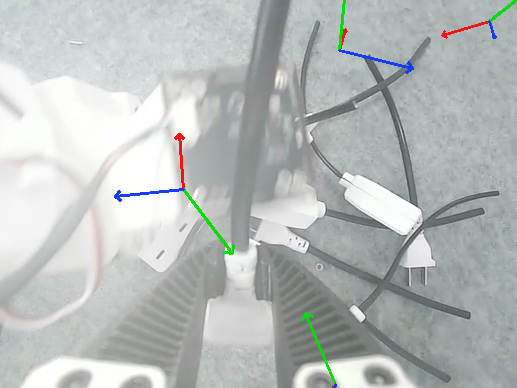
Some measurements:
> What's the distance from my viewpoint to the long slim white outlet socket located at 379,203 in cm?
Approximately 25.2 cm
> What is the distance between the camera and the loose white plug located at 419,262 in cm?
Approximately 27.4 cm
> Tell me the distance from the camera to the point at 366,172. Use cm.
Approximately 28.8 cm
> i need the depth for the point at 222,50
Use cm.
Approximately 28.8 cm
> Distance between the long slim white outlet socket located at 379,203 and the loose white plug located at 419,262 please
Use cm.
Approximately 6.2 cm
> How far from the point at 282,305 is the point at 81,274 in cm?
Approximately 19.0 cm
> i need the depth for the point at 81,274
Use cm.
Approximately 24.3 cm
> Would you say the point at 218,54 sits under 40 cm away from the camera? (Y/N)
Y
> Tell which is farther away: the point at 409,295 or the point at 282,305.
The point at 409,295
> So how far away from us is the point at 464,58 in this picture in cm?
Approximately 31.3 cm
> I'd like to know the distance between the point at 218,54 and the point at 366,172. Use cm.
Approximately 14.8 cm
